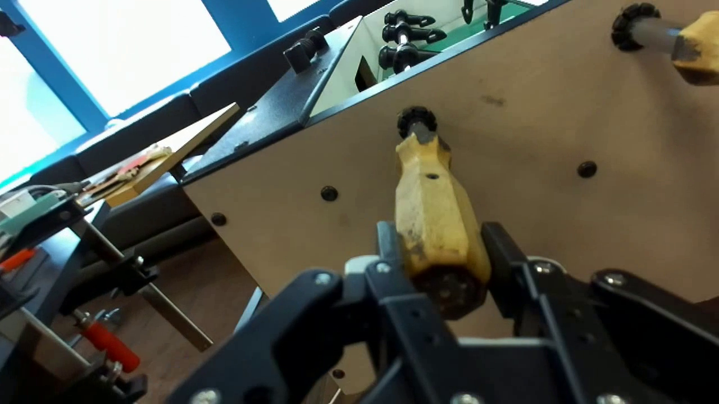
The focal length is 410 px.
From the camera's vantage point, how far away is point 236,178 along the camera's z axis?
33.3 centimetres

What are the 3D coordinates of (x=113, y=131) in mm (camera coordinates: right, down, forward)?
(-2152, -621, 3570)

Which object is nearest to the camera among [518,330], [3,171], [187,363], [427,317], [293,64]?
[427,317]

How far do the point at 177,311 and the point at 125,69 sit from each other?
4.35 meters

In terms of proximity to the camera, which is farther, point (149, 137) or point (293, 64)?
point (149, 137)

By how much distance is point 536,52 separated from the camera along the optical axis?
27.4 centimetres

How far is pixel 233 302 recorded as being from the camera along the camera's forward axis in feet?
6.82

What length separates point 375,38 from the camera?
0.95 metres

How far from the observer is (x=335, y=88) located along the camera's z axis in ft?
1.47

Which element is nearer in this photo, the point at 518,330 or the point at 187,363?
the point at 518,330

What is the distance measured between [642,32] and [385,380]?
0.885 ft

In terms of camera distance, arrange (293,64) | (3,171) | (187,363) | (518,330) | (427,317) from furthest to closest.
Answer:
(3,171) → (187,363) → (293,64) → (518,330) → (427,317)

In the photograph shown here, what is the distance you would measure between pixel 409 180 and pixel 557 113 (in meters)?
0.16

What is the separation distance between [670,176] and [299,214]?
291 mm

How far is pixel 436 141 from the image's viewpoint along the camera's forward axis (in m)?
0.23

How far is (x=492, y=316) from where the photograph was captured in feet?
1.30

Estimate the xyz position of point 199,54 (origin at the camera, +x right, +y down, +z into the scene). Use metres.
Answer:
(-1.567, -1.429, 3.959)

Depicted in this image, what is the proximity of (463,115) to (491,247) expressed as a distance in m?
0.17

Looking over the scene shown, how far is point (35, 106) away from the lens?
4.31 metres

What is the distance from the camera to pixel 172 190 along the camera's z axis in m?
2.66

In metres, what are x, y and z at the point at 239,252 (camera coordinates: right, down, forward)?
(-0.111, 0.045, 0.374)

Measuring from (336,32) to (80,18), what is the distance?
415.0 centimetres

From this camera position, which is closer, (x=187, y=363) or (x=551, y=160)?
(x=551, y=160)
